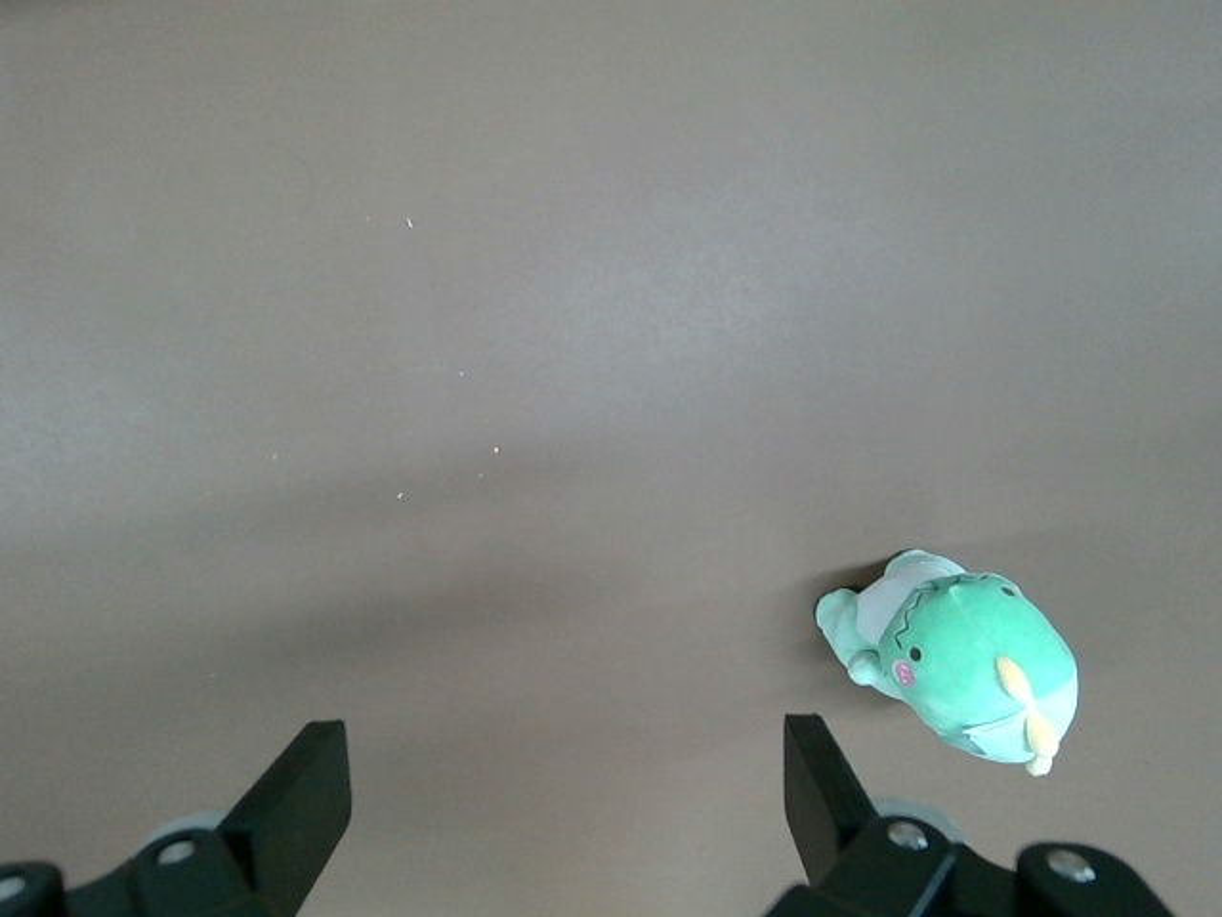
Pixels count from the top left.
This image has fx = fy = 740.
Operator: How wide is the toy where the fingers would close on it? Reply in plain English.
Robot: Somewhere near 9.6 cm.
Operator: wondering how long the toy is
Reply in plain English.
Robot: Looks like 15.1 cm.
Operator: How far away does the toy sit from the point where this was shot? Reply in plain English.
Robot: Looks like 42.6 cm.
